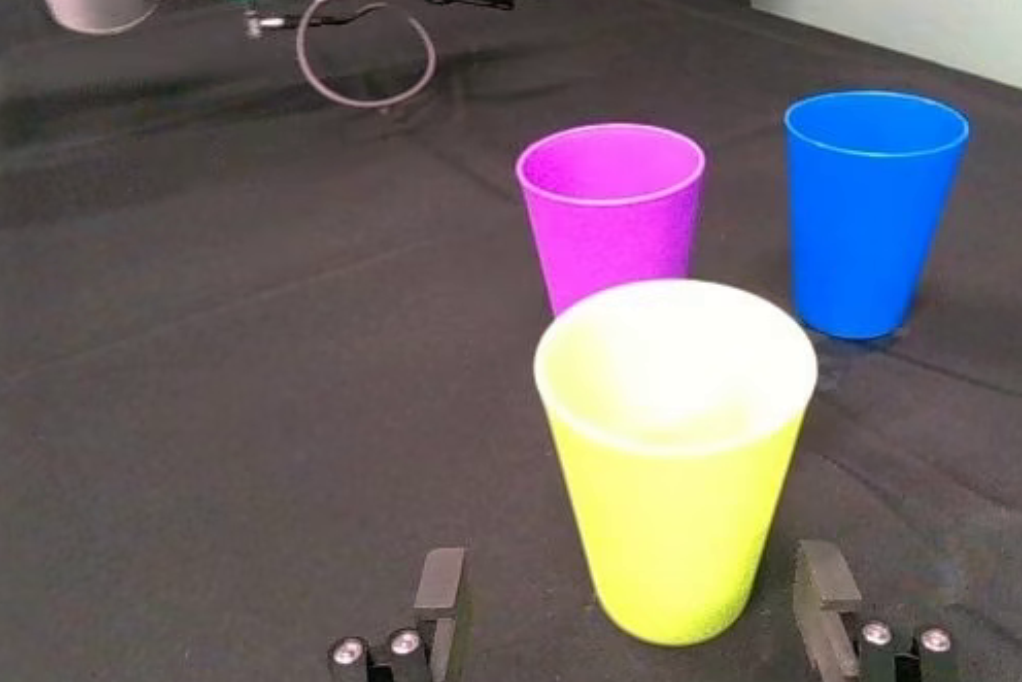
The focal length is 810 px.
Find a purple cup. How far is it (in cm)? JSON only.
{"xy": [610, 178], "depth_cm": 31.1}
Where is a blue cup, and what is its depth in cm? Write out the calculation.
Position in the image: (868, 244)
Edges: (877, 91), (877, 336)
Size in the image = 336 - 91 = 245 px
Physical size: about 9.6 cm
Distance from the camera = focal length * physical size / size in the image = 810 * 9.6 / 245 = 31.7 cm
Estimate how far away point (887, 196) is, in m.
0.275
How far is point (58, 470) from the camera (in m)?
0.285
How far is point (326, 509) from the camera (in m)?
0.263
